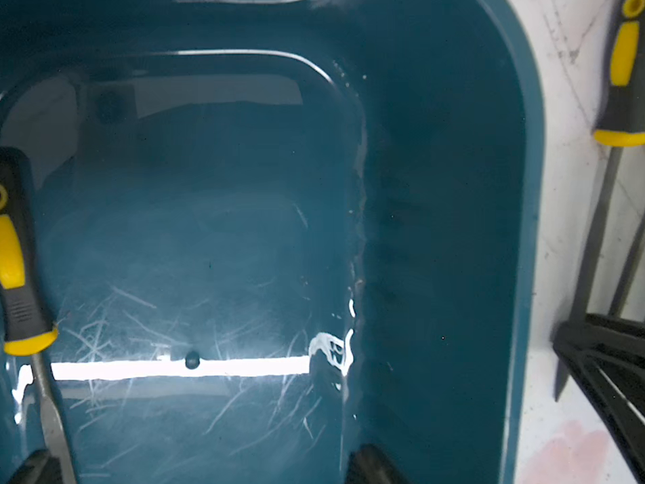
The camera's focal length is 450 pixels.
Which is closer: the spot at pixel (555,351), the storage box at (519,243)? storage box at (519,243)
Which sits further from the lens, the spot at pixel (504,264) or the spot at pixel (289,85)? spot at pixel (289,85)
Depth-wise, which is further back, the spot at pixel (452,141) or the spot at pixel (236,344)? spot at pixel (236,344)
